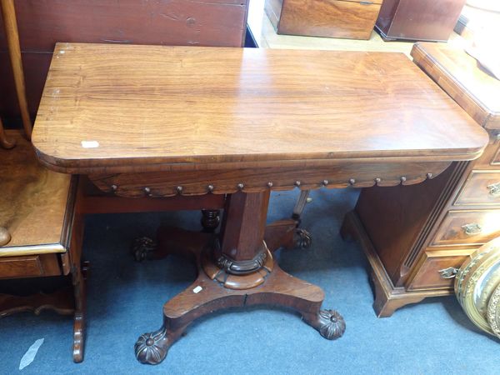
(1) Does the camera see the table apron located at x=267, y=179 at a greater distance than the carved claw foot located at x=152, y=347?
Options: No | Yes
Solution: No
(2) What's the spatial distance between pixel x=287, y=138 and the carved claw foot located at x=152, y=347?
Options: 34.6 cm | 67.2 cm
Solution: 67.2 cm
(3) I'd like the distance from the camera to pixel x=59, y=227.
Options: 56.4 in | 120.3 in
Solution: 56.4 in
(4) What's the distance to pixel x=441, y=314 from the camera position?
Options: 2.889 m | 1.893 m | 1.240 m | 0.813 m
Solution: 1.893 m
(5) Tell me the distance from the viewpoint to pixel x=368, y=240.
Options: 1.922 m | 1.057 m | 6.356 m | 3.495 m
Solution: 1.922 m
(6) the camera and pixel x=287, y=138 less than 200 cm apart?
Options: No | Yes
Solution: Yes
